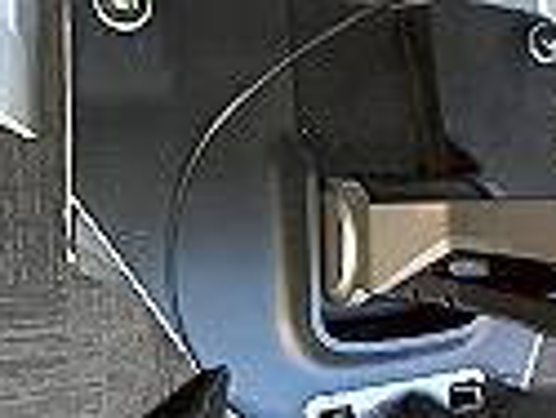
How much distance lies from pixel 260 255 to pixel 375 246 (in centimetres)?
13.1

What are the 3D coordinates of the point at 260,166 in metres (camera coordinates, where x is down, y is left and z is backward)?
(-0.044, 0.019, -0.419)

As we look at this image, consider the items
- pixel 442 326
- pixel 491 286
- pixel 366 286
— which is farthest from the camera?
pixel 442 326

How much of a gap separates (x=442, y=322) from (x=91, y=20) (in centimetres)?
48.6

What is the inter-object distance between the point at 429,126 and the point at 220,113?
0.271m

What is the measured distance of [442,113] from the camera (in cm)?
50.1

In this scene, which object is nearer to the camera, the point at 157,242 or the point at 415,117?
the point at 157,242

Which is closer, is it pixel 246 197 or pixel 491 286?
pixel 491 286

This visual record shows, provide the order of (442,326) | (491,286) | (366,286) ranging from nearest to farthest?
(491,286), (366,286), (442,326)

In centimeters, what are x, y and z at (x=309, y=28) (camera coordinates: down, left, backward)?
(-22.6, -3.9, -50.7)

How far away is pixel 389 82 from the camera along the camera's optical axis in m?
0.523

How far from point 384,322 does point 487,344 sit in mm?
132

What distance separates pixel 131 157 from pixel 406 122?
1.113 feet

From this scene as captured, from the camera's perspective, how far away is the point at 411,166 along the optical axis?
504 mm

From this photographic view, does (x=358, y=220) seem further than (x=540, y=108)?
No

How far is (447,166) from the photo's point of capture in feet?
1.617

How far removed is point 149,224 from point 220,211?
0.069 m

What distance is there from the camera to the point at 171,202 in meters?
0.388

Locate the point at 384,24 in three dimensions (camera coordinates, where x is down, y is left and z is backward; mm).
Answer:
(-249, -144, -545)

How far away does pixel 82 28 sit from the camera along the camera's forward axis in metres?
0.383

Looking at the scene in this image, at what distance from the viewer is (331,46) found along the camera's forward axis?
0.510 meters

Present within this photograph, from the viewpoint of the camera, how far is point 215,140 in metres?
0.409

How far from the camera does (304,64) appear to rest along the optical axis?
1.613 ft
